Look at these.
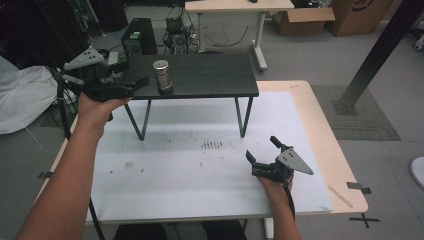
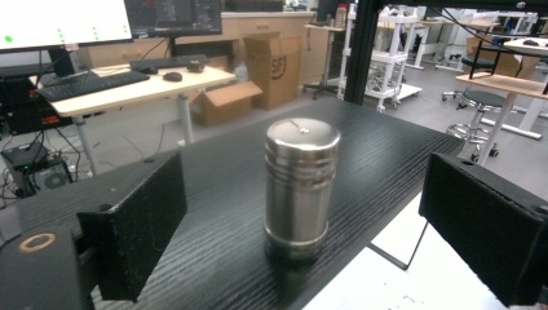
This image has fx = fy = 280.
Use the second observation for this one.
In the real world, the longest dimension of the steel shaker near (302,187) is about 9 centimeters.
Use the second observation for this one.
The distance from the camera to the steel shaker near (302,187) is 14 centimeters.
